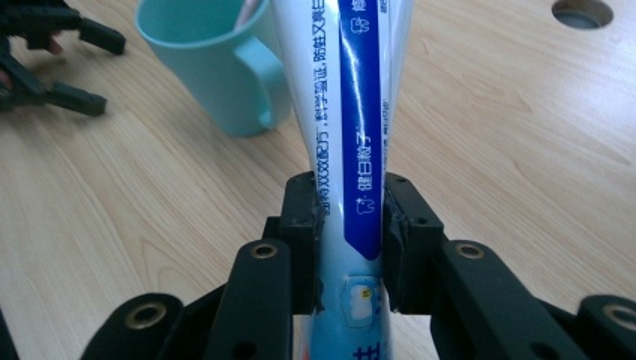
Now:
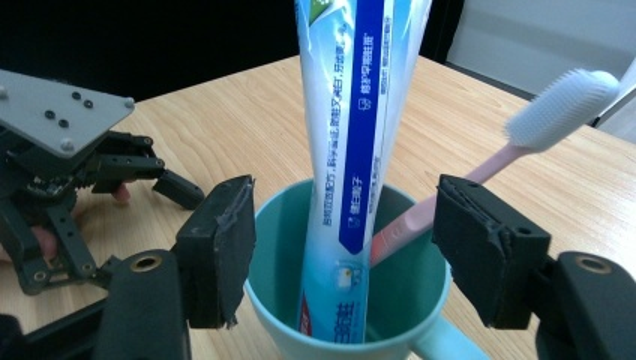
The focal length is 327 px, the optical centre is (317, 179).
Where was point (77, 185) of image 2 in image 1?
[6, 33]
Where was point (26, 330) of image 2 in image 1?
[19, 150]
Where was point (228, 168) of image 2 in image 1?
hidden
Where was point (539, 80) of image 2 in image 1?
out of view
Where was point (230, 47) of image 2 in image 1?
out of view
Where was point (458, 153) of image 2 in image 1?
out of view
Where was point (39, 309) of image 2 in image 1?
[23, 138]
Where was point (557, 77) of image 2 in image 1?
out of view
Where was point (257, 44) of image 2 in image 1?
out of view
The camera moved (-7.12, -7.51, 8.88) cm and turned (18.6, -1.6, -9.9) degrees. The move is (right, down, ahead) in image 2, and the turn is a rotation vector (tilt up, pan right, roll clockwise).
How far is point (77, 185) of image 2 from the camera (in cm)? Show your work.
In image 1: (6, 33)
Lens distortion: small
With the camera's turn undone = (6, 33) rotated by (-18.6, 1.6, 9.9) degrees = (71, 106)
Shift in y = 106 - 185 = -79 px
Pixels from centre = 106 - 179 = -73 px
Depth = (focal length · move down - pixels from centre · move ahead) / shift = (327 · (-7.51) - (-73) · 8.88) / (-79) = (-2455.77 - (-648.24)) / (-79) = -1807.53 / (-79) = 22.9 cm
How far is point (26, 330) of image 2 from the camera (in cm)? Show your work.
In image 1: (19, 150)
Lens distortion: small
With the camera's turn undone = (19, 150) rotated by (-18.6, 1.6, 9.9) degrees = (36, 207)
Shift in y = 207 - 330 = -123 px
Pixels from centre = 207 - 179 = 28 px
Depth = (focal length · move down - pixels from centre · move ahead) / shift = (327 · (-7.51) - 28 · 8.88) / (-123) = (-2455.77 - 248.64) / (-123) = -2704.41 / (-123) = 22.0 cm
